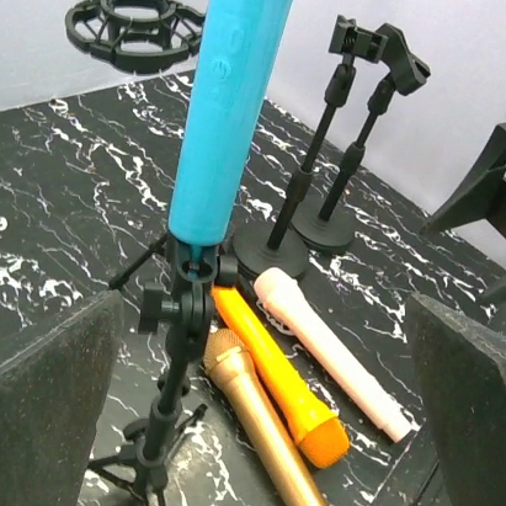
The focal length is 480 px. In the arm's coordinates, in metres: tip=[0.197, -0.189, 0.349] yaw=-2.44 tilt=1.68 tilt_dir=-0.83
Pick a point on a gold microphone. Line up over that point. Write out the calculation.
Gold microphone: pixel (230, 369)
Spot straight below the gripper: below the image
Gap right in the image ≈ 0.052 m
Gap up in the image ≈ 0.162 m
Image right, in the arm's axes = (cos(yaw), sin(yaw)) = (cos(-2.44), sin(-2.44)) = (-0.764, -0.645)
Image up, in the arm's axes = (-sin(yaw), cos(yaw)) = (0.645, -0.764)
Move = gap right × image right + gap up × image up = 0.052 × (-0.764, -0.645) + 0.162 × (0.645, -0.764) = (0.065, -0.157) m
Goal = tip + move = (0.197, -0.189) + (0.065, -0.157) = (0.262, -0.346) m
Distance to move = √(0.065² + (-0.157)²) = 0.170 m
Lined up already (within 0.02 m)? 0.170 ≥ 0.02, so no
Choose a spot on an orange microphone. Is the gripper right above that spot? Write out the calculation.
Orange microphone: pixel (318, 431)
Spot straight below the gripper: below the image
Gap right in the image ≈ 0.138 m
Gap up in the image ≈ 0.110 m
Image right, in the arm's axes = (cos(yaw), sin(yaw)) = (cos(-2.44), sin(-2.44)) = (-0.764, -0.645)
Image up, in the arm's axes = (-sin(yaw), cos(yaw)) = (0.645, -0.764)
Move = gap right × image right + gap up × image up = 0.138 × (-0.764, -0.645) + 0.110 × (0.645, -0.764) = (-0.034, -0.173) m
Goal = tip + move = (0.197, -0.189) + (-0.034, -0.173) = (0.163, -0.362) m
Distance to move = √((-0.034)² + (-0.173)²) = 0.176 m
Lined up (within 0.02 m)? 0.176 ≥ 0.02, so no
